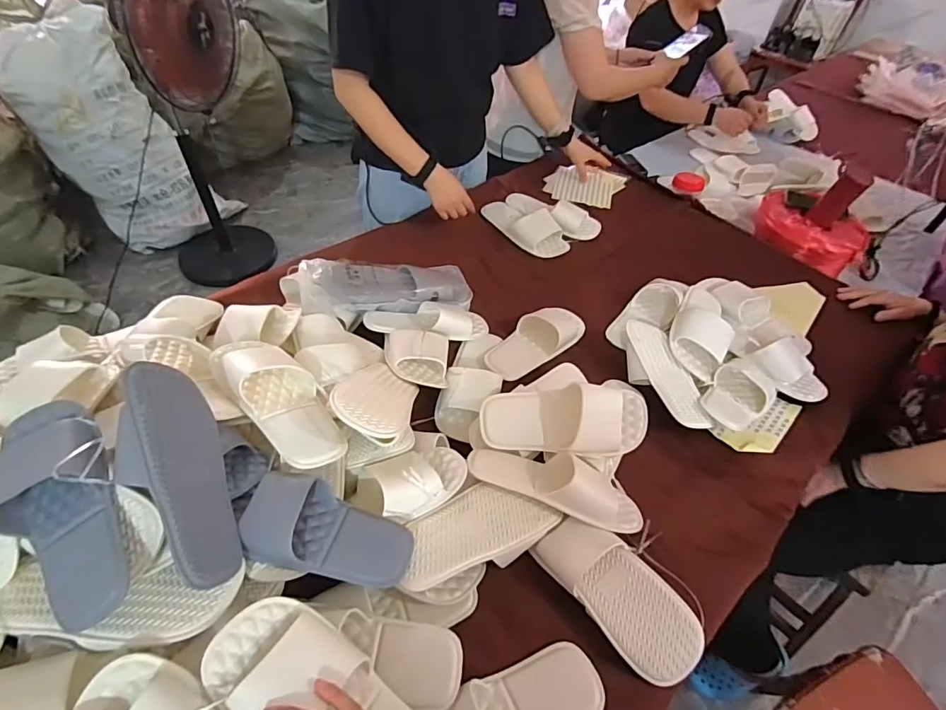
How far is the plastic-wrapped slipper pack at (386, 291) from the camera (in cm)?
94.9
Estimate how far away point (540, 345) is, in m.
0.878
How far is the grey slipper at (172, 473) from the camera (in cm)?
51.7
